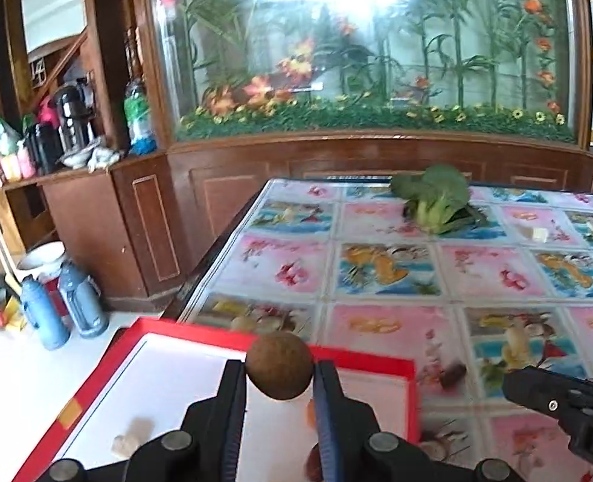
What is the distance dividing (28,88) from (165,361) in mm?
2114

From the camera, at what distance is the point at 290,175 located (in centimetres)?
142.5

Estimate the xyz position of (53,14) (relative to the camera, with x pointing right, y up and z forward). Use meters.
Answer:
(-3.322, 3.348, 3.682)

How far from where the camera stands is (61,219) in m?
1.443

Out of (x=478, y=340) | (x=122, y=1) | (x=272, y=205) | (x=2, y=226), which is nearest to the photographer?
(x=478, y=340)

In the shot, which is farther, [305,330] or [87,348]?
[87,348]

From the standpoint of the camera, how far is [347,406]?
0.091 metres

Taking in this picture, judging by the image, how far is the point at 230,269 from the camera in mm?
465

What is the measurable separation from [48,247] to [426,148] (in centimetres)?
182.1

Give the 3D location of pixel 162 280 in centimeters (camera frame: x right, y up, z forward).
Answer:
(-61.3, -17.4, 161.5)

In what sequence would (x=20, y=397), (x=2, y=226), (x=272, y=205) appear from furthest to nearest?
(x=2, y=226), (x=20, y=397), (x=272, y=205)

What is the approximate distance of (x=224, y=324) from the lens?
372mm

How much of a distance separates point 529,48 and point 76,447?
5.828 ft

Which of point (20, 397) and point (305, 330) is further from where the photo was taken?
point (20, 397)

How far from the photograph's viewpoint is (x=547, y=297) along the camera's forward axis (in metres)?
0.377

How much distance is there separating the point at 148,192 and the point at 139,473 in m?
1.520

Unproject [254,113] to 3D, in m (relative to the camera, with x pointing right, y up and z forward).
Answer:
(-0.158, 0.500, 1.384)

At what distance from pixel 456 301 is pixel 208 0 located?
4.611 ft

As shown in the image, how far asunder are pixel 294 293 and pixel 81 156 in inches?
51.37

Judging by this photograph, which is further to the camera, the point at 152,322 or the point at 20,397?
the point at 20,397

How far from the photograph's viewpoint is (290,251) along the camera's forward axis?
0.513 metres

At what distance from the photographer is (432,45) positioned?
1229 mm

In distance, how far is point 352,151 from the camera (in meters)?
1.346
